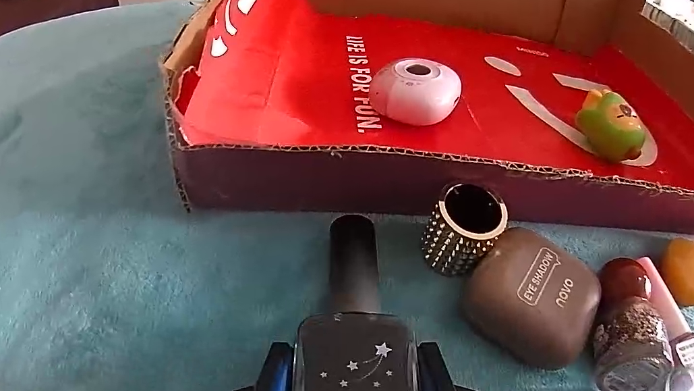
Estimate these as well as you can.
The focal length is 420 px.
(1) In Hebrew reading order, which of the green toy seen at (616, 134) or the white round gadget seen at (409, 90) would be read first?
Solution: the green toy
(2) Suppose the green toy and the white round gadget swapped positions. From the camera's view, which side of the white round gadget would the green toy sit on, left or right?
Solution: left
